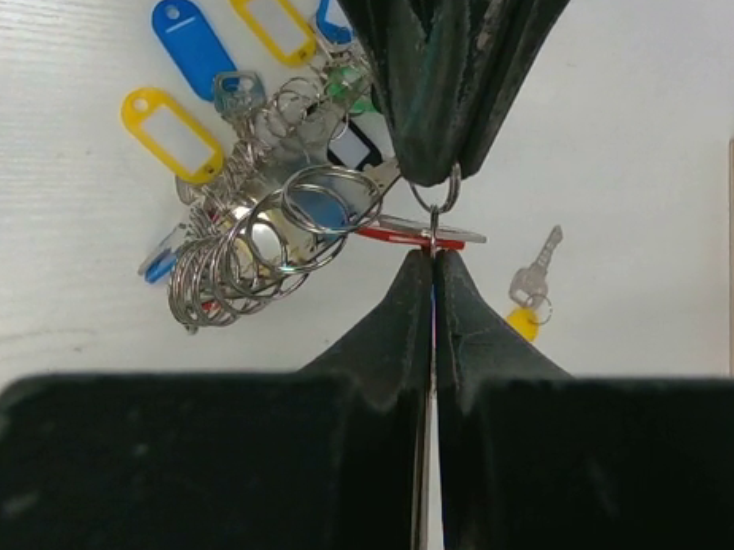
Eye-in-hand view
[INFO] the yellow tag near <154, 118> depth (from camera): 264 millimetres
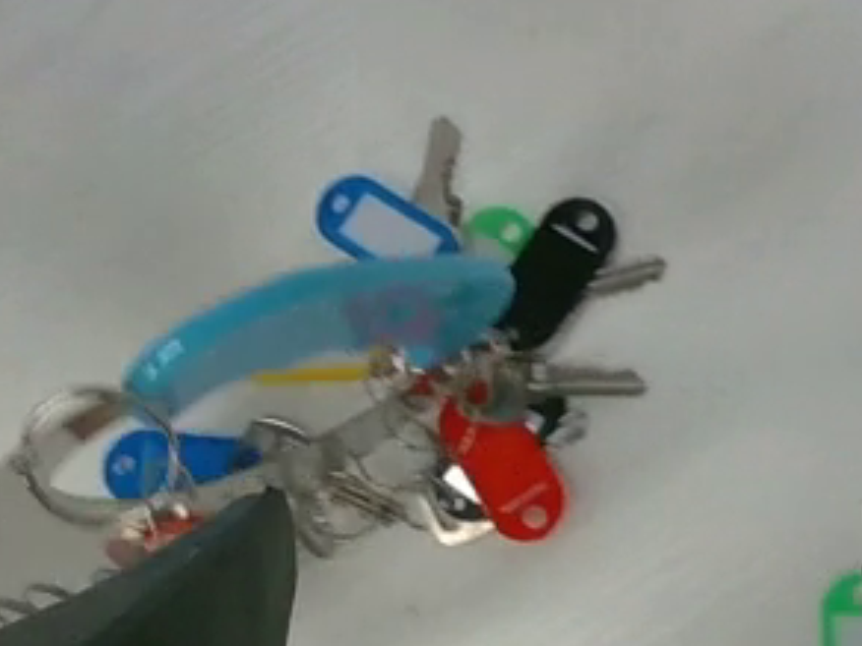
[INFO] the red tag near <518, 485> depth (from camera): 317 millimetres
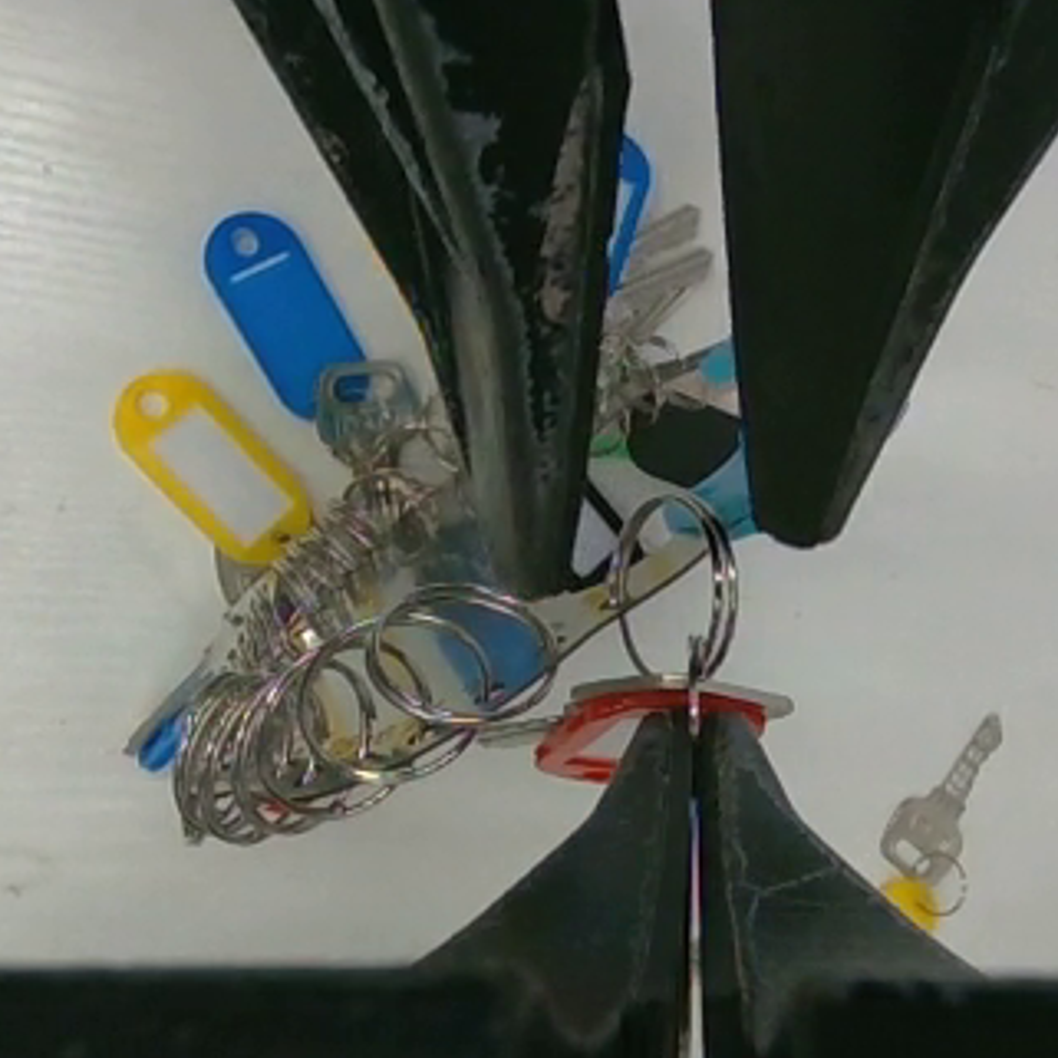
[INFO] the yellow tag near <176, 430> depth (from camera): 277 millimetres
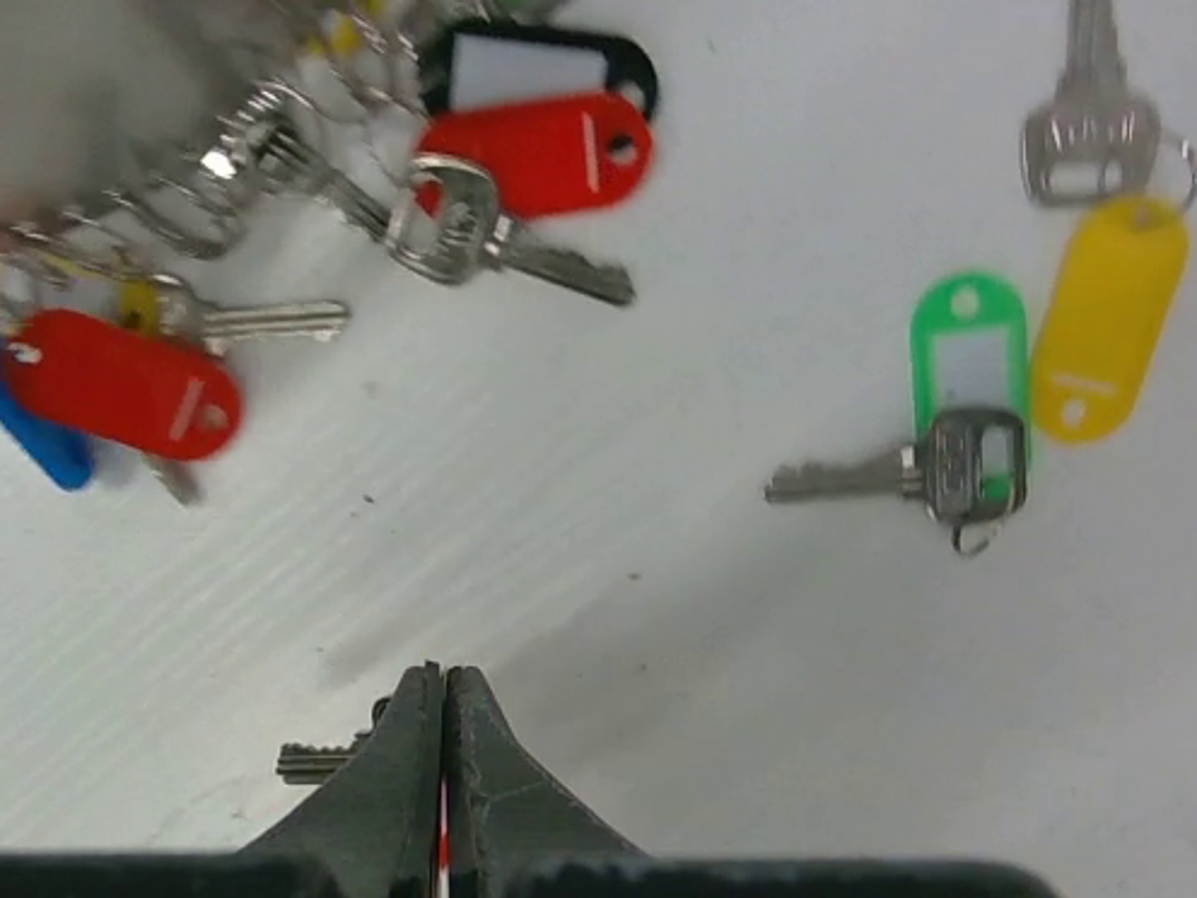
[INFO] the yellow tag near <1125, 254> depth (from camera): 186 millimetres
